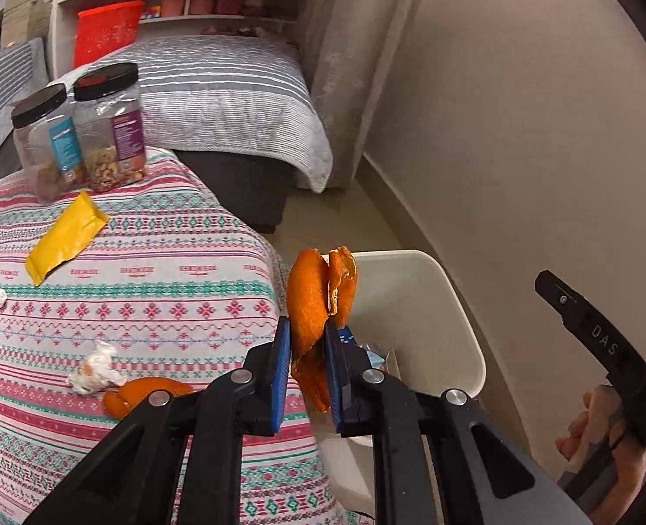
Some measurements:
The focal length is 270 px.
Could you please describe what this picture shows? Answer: A black gripper with blue-edged tips holds a piece of something orange that looks like peel near a white bin, beside a surface covered with a patterned cloth that has two jars and some litter on it.
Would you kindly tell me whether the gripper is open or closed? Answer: It is closed around an item.
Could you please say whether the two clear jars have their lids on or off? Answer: Lids on.
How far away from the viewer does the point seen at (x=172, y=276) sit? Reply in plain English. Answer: 25.1 centimeters from the camera.
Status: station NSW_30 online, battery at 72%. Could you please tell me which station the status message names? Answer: The station is NSW_30.
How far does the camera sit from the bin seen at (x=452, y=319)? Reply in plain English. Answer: It's 35.1 centimeters away.
